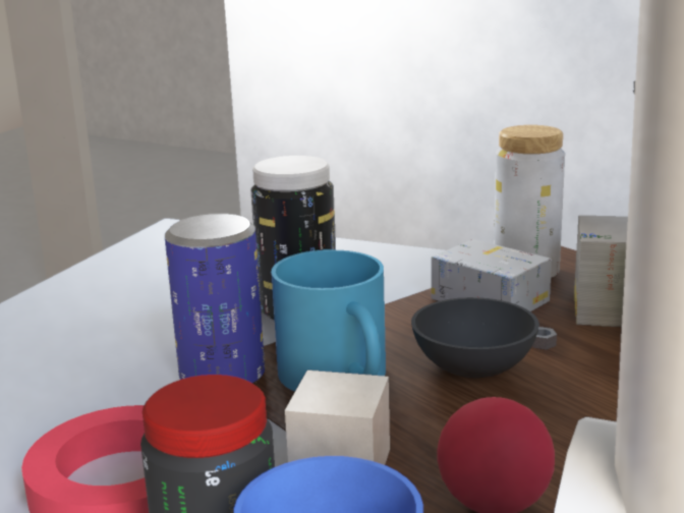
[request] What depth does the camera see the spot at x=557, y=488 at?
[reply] 56.9cm
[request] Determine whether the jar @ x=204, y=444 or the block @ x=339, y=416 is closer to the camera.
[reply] the jar
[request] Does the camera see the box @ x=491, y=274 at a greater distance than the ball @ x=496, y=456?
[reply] yes
